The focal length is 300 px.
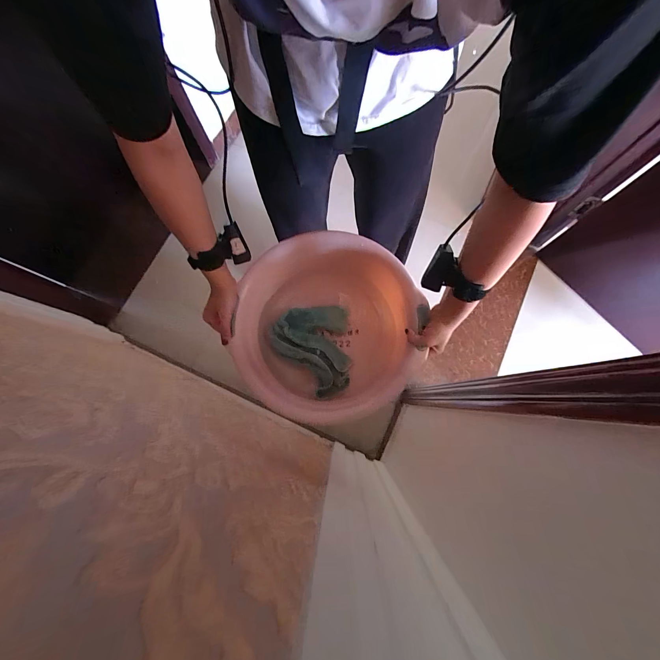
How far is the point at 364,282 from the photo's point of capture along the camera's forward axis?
69.2 cm

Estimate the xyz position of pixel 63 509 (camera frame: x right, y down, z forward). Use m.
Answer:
(-0.197, 0.133, 0.220)

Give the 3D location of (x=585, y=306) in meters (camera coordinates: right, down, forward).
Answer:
(0.992, -0.090, 1.155)

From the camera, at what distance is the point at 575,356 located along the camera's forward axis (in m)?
1.21

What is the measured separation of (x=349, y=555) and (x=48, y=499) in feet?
0.91

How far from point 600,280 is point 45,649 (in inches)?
58.84

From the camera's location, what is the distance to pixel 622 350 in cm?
111.2

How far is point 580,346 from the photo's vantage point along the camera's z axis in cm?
119.2

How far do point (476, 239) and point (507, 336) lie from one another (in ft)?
2.98

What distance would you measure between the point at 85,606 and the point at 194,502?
0.485ft

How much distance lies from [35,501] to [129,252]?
1280mm

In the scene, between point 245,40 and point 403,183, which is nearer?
point 245,40

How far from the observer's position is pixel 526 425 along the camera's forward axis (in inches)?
22.92

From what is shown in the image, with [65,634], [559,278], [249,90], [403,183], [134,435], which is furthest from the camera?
[559,278]

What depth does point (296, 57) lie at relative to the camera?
1.221 ft

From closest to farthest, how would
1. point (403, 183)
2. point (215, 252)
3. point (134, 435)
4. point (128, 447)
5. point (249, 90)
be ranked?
point (128, 447) → point (134, 435) → point (249, 90) → point (215, 252) → point (403, 183)

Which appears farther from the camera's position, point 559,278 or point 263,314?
point 559,278

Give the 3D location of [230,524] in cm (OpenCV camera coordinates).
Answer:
(-10.1, 19.7, 30.1)

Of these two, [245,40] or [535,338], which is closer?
[245,40]

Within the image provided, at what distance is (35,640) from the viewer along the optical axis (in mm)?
140

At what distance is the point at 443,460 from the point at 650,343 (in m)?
0.91

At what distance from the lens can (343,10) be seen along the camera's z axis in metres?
0.23

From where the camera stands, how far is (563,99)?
0.22m
